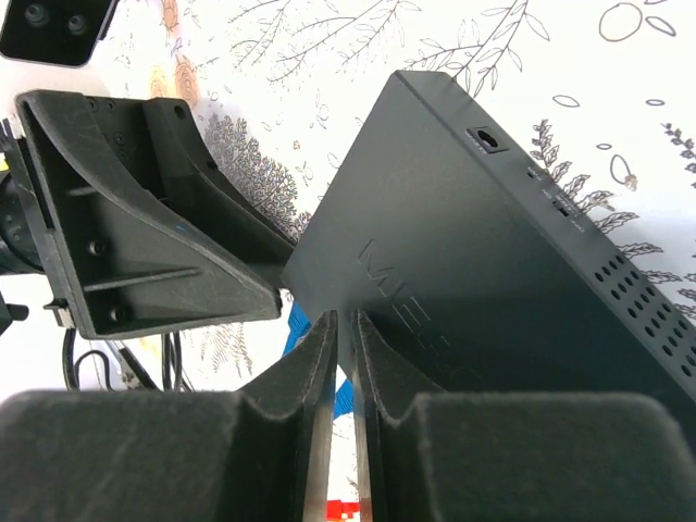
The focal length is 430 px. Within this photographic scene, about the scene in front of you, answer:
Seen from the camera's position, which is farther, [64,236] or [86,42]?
[86,42]

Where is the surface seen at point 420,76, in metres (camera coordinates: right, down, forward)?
(0.020, -0.053, 0.118)

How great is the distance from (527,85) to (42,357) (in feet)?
2.782

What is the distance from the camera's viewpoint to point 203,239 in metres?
0.168

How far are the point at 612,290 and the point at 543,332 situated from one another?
0.058 ft

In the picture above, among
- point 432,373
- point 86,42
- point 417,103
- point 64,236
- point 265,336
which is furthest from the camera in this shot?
point 265,336

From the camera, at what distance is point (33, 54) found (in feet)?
0.594

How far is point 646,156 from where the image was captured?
0.099 metres

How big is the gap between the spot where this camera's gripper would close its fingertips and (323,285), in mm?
19

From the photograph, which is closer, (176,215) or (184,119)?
(176,215)

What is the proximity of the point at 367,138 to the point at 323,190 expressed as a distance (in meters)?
0.061

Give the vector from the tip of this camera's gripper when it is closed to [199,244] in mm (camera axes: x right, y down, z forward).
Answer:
(-57, -28, 17)

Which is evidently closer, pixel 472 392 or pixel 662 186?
pixel 662 186

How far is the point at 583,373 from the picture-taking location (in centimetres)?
9.8

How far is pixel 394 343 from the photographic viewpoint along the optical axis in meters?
0.110

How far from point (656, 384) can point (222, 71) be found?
0.219 m

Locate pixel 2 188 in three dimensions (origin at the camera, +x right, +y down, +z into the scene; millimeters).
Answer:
(-159, -36, 195)

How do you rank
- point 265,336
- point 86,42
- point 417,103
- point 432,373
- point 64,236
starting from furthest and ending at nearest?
point 265,336 > point 86,42 > point 64,236 > point 417,103 > point 432,373

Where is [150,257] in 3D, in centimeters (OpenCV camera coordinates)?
(-8.1, -0.4, 17.3)

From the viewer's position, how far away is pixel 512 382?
4.39 inches

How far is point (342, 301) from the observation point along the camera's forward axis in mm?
156

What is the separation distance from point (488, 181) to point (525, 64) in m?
0.038

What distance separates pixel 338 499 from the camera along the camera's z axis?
25.2 cm

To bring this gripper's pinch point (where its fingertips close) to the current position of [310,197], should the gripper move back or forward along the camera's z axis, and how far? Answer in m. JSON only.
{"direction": "forward", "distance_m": 0.044}

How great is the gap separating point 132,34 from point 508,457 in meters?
0.338

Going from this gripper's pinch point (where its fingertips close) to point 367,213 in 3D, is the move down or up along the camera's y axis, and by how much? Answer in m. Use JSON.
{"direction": "up", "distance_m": 0.036}

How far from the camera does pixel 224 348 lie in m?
0.313
